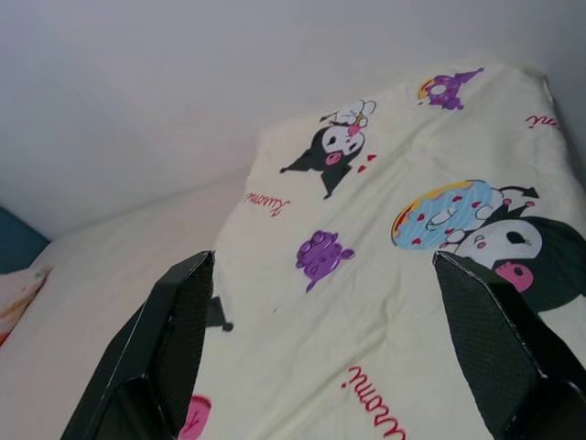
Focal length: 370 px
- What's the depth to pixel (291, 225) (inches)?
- It's 28.4 inches away.
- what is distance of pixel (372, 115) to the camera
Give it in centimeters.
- The depth is 79.8 centimeters.
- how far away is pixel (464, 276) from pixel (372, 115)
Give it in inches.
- They're about 29.5 inches apart.
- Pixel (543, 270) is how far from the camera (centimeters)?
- 41.8 centimeters from the camera.
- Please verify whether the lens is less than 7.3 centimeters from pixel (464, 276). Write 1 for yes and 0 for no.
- 0
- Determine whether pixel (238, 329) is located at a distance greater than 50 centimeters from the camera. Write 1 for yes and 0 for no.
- 1
